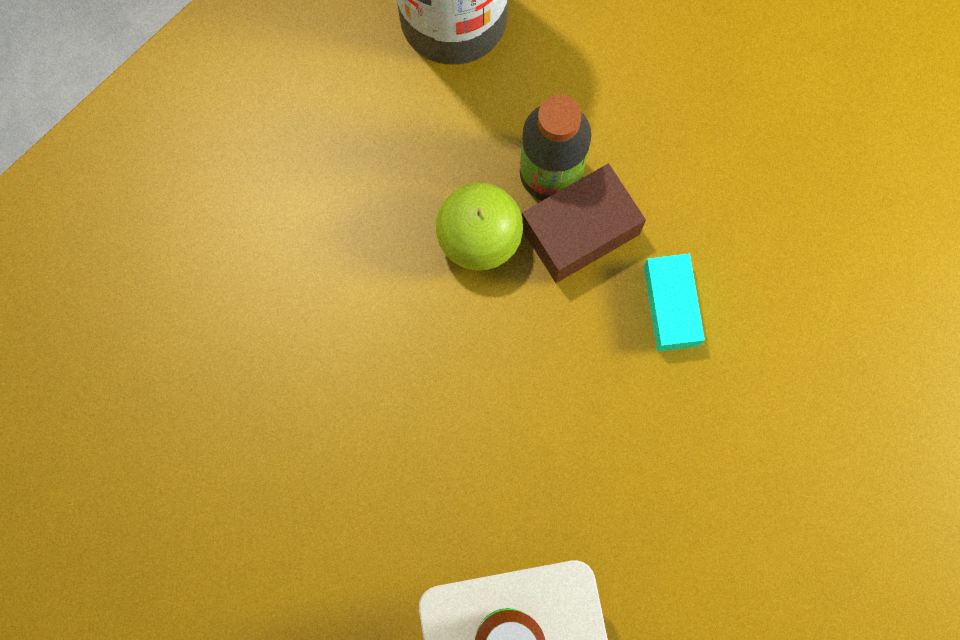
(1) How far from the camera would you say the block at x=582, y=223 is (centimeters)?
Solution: 87.6 centimeters.
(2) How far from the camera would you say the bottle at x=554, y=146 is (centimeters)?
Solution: 82.9 centimeters.
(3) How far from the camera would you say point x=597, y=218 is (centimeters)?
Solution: 87.6 centimeters.
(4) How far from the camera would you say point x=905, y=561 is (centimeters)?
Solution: 85.5 centimeters.
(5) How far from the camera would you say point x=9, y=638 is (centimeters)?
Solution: 84.6 centimeters.
